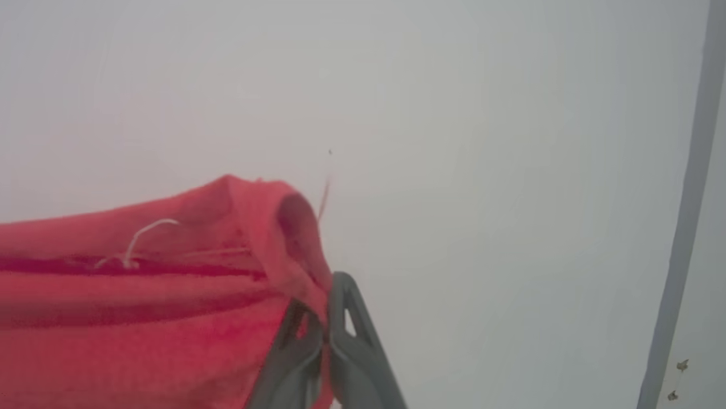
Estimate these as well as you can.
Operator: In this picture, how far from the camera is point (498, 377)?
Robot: about 374mm
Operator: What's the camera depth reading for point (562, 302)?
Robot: about 359mm
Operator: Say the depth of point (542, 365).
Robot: about 375mm
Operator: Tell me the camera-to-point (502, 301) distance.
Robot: about 353mm
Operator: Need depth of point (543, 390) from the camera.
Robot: about 383mm
